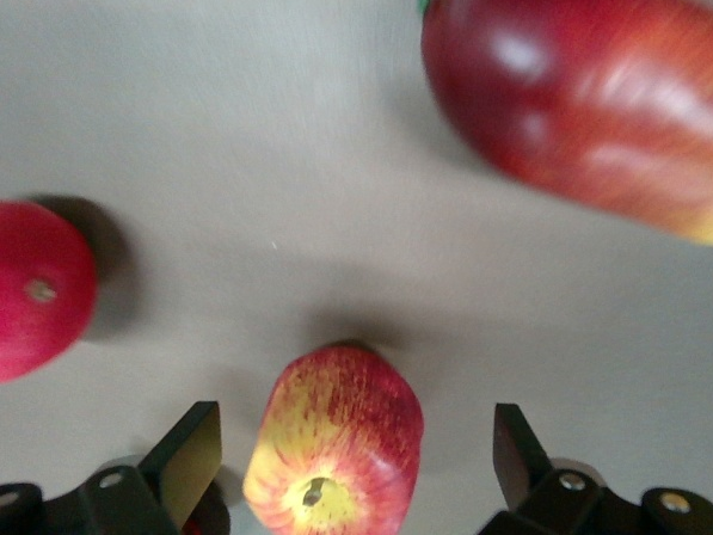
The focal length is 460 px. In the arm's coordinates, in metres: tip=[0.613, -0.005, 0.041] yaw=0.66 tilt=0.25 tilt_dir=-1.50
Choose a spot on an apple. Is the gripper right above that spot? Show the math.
Apple: pixel (340, 447)
Where the gripper would land: (356, 428)
Gap right in the picture ≈ -0.003 m
Gap up in the picture ≈ -0.001 m
Picture right, in the arm's axes = (cos(yaw), sin(yaw)) = (cos(0.66), sin(0.66)) = (0.790, 0.613)
Picture up, in the arm's axes = (-sin(yaw), cos(yaw)) = (-0.613, 0.790)
Move = gap right × picture right + gap up × picture up = -0.003 × (0.790, 0.613) + (-0.001) × (-0.613, 0.790) = (-0.002, -0.003) m
New position = tip + move = (0.613, -0.005) + (-0.002, -0.003) = (0.611, -0.008) m
Distance to move = √((-0.002)² + (-0.003)²) = 0.004 m
Lined up (within 0.02 m)? 0.004 < 0.02, so yes
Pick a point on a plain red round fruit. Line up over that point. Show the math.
Plain red round fruit: pixel (35, 291)
Where the gripper would land: (356, 428)
Gap right in the picture ≈ -0.121 m
Gap up in the picture ≈ 0.047 m
Picture right, in the arm's axes = (cos(yaw), sin(yaw)) = (cos(0.66), sin(0.66)) = (0.790, 0.613)
Picture up, in the arm's axes = (-sin(yaw), cos(yaw)) = (-0.613, 0.790)
Move = gap right × picture right + gap up × picture up = -0.121 × (0.790, 0.613) + 0.047 × (-0.613, 0.790) = (-0.124, -0.037) m
New position = tip + move = (0.613, -0.005) + (-0.124, -0.037) = (0.489, -0.042) m
Distance to move = √((-0.124)² + (-0.037)²) = 0.129 m
Already lined up (within 0.02 m)? 0.129 ≥ 0.02, so no
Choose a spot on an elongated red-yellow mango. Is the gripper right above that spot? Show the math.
Elongated red-yellow mango: pixel (598, 92)
Where the gripper would land: (356, 428)
Gap right in the picture ≈ 0.069 m
Gap up in the picture ≈ 0.111 m
Picture right, in the arm's axes = (cos(yaw), sin(yaw)) = (cos(0.66), sin(0.66)) = (0.790, 0.613)
Picture up, in the arm's axes = (-sin(yaw), cos(yaw)) = (-0.613, 0.790)
Move = gap right × picture right + gap up × picture up = 0.069 × (0.790, 0.613) + 0.111 × (-0.613, 0.790) = (-0.014, 0.130) m
New position = tip + move = (0.613, -0.005) + (-0.014, 0.130) = (0.599, 0.125) m
Distance to move = √((-0.014)² + 0.130²) = 0.131 m
Lined up (within 0.02 m)? 0.131 ≥ 0.02, so no
